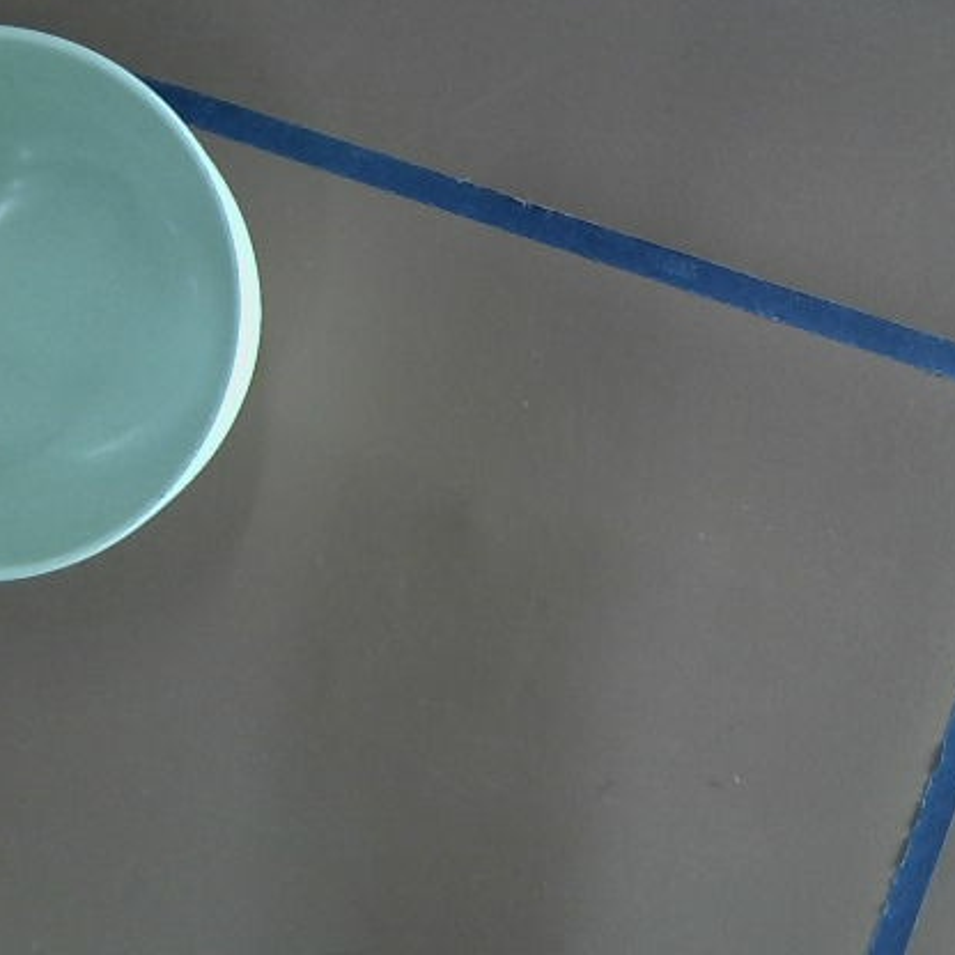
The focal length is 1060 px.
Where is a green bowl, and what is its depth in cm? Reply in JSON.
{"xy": [63, 283], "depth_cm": 29.8}
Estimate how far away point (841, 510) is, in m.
0.30
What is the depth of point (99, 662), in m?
0.32
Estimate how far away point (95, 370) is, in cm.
29.8
